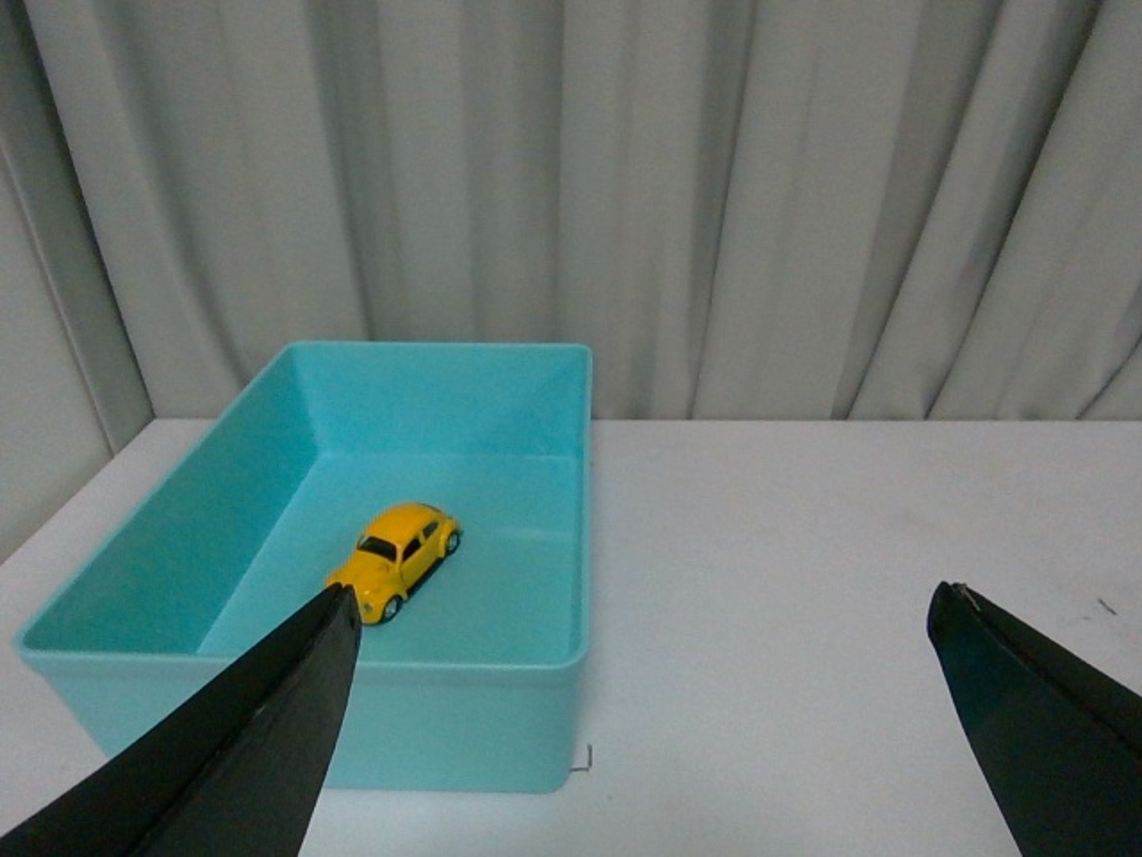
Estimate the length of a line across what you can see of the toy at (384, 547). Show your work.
True span ~ 4.8 cm
Edge pixels: (364, 529), (422, 582)
Apparent span = sqrt((422 - 364)**2 + (582 - 529)**2) = 79 px
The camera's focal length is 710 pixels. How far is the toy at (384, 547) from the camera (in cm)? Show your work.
Depth = focal length * true span / apparent span = 710 * 4.8 / 79 = 43.1 cm
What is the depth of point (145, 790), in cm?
6.3
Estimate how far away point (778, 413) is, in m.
0.649
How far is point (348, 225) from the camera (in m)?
0.538
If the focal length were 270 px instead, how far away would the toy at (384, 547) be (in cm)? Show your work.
Depth = focal length * true span / apparent span = 270 * 4.8 / 79 = 16.4 cm
